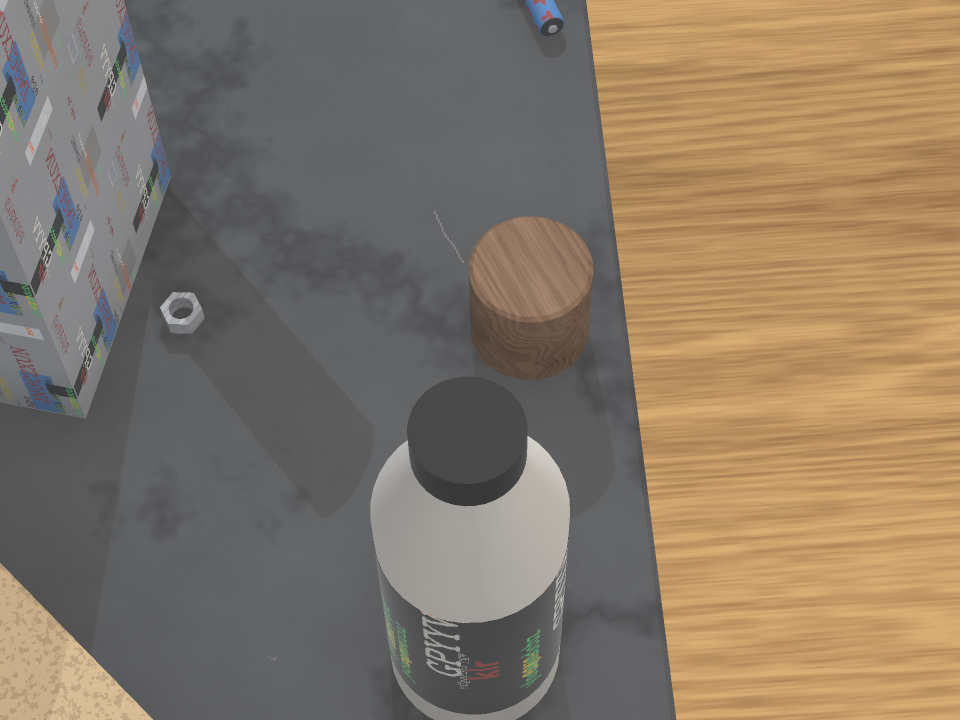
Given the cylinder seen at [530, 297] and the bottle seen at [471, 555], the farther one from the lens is the cylinder.
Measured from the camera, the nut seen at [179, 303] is 667 millimetres away.
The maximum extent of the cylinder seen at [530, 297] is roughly 56 millimetres.
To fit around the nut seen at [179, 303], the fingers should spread 13 millimetres.
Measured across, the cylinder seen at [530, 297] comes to 39 millimetres.
